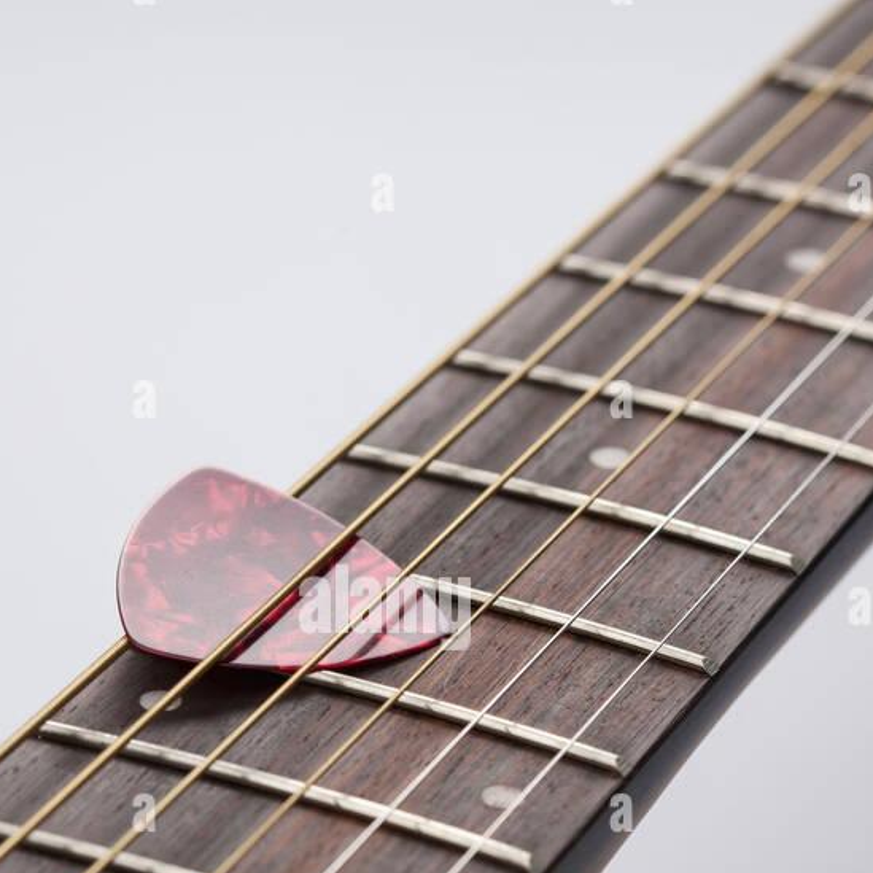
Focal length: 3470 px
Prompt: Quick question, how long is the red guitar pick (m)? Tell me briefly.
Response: I'd put the red guitar pick at 0.029 m.

